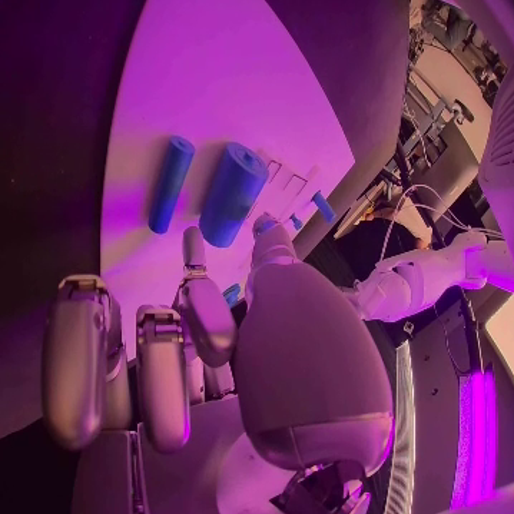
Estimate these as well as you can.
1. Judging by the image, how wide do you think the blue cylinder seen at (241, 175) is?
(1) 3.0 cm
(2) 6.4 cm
(1)
